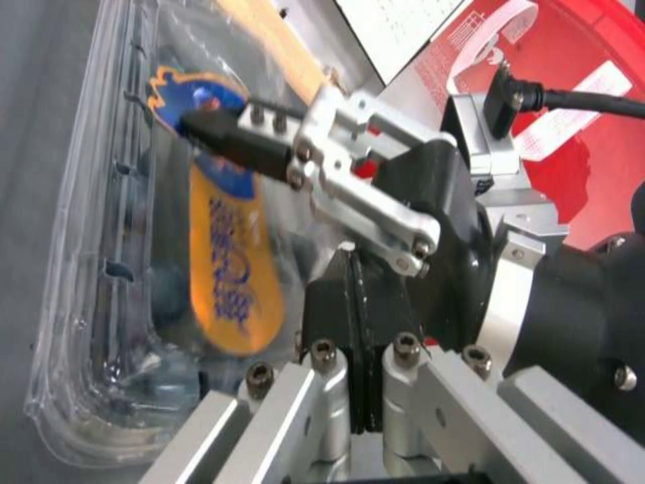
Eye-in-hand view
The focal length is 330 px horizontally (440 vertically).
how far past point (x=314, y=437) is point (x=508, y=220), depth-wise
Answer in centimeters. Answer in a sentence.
How much farther point (x=508, y=220) is than point (x=314, y=437) from the camera: 4 cm.

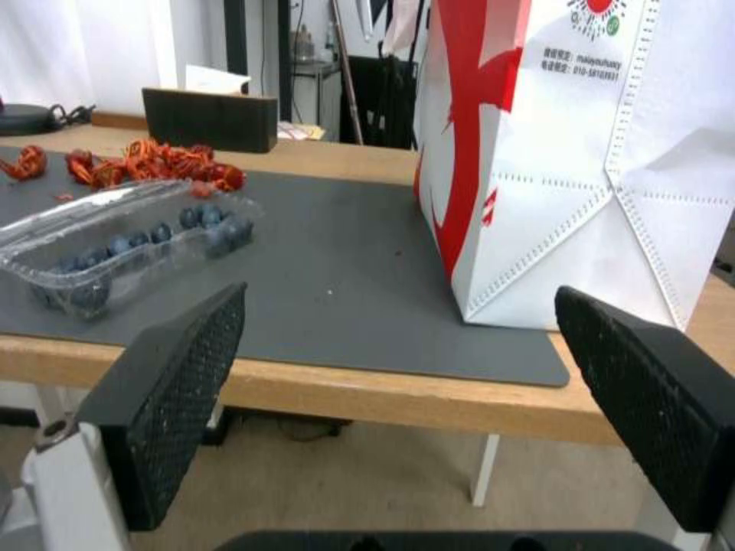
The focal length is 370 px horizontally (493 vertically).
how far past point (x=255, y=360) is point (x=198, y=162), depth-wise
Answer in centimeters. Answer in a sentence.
How much farther point (x=198, y=162) is than point (x=255, y=360) from the camera: 26 cm.

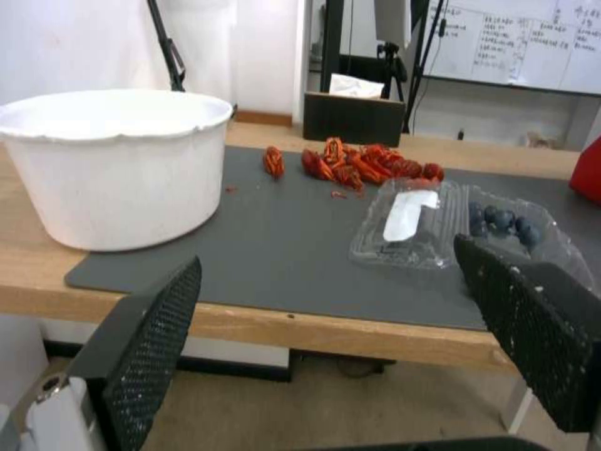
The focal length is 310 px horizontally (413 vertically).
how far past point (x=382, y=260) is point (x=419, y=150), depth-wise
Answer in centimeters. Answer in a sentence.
How much farther point (x=419, y=150) is than point (x=382, y=260) from the camera: 42 cm.

